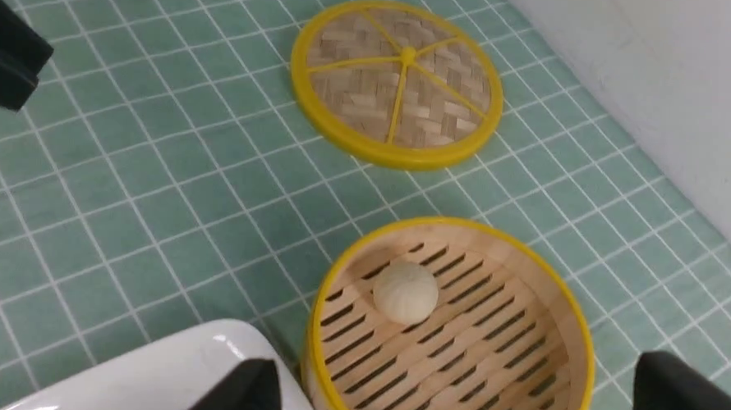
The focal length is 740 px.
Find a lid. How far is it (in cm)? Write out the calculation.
Pixel: (397, 84)
Endpoints: (295, 46), (497, 124)
Size in pixels = √((497 - 295)² + (124 - 46)²) = 217 px
Real size ≈ 22.1 cm
Distance = focal length · real size / size in pixels = 740 · 22.1 / 217 = 75.4 cm
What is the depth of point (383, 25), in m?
0.789
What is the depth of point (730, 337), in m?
0.712
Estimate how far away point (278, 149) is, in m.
0.701
